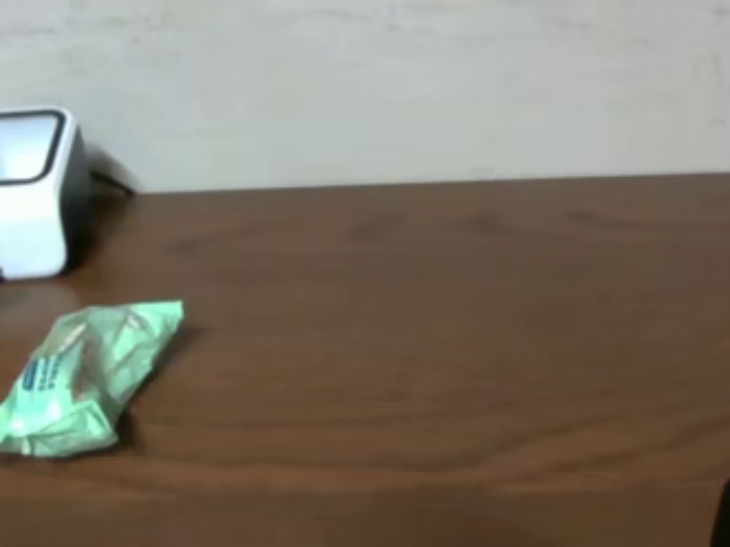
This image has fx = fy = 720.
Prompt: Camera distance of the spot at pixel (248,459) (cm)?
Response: Depth: 33.1 cm.

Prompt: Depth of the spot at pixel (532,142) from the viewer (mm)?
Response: I'd say 598 mm.

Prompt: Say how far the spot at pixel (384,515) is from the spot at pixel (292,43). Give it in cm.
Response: They're about 38.2 cm apart.

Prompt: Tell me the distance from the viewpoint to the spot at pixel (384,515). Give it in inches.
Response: Roughly 11.8 in.

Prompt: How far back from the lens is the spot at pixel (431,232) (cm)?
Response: 53.0 cm from the camera.

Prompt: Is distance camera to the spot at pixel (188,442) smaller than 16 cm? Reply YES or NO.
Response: NO

